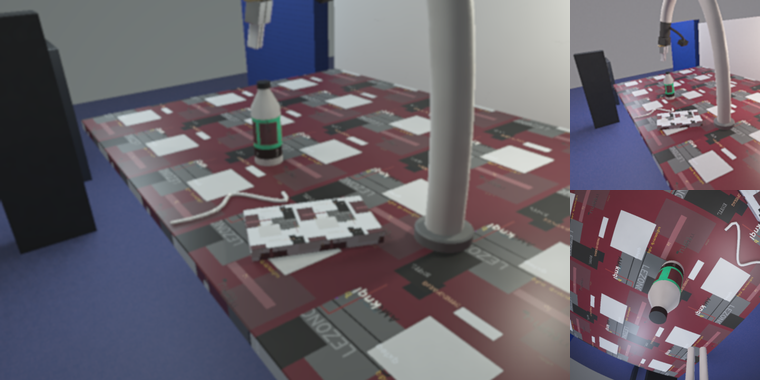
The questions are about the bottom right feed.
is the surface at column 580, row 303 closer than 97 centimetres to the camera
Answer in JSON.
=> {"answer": true}
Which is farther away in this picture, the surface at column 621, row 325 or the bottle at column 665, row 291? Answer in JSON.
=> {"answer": "surface at column 621, row 325"}
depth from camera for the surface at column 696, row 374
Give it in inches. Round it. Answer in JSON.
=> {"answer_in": 91}
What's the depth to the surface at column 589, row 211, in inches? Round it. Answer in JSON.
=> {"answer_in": 13}
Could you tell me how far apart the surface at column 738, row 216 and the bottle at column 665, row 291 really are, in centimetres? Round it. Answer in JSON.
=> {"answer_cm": 24}
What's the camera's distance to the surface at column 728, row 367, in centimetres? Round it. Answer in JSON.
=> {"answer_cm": 206}
